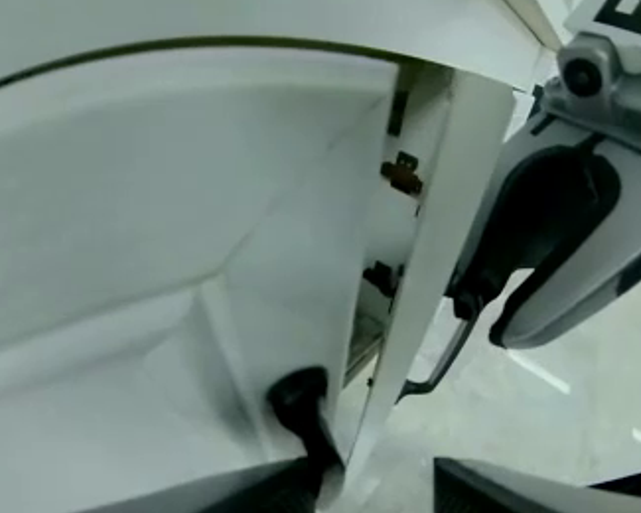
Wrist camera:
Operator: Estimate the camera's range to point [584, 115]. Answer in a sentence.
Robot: Point [584, 115] is at a depth of 97mm.
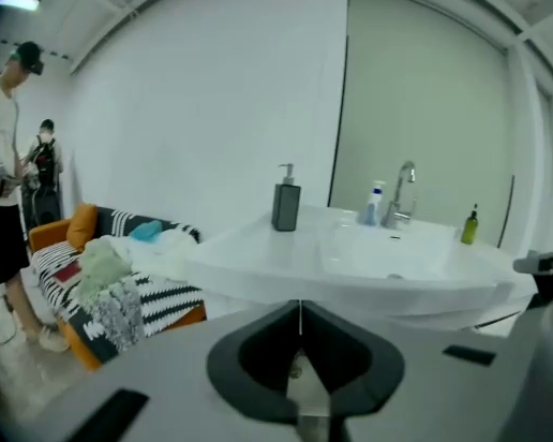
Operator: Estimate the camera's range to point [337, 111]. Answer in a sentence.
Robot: Point [337, 111] is at a depth of 559mm.
